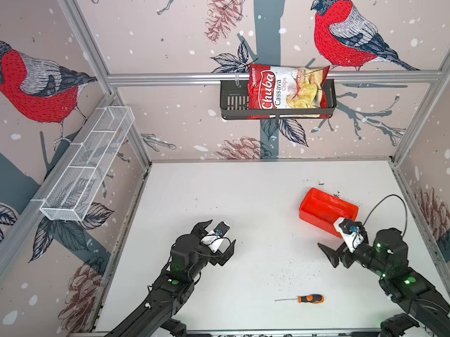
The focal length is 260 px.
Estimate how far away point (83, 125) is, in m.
0.844
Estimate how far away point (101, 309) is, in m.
0.832
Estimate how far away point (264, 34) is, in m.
0.871
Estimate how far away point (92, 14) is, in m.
0.801
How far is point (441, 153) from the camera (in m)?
0.969
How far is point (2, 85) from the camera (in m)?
0.595
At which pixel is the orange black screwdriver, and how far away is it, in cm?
(313, 298), 81.5 cm
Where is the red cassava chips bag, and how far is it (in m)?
(270, 87), 0.892 m
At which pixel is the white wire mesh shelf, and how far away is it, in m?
(69, 196), 0.713 m
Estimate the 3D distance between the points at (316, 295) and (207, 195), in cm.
56.0
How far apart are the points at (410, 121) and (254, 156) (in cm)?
69.3
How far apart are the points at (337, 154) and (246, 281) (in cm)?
73.6
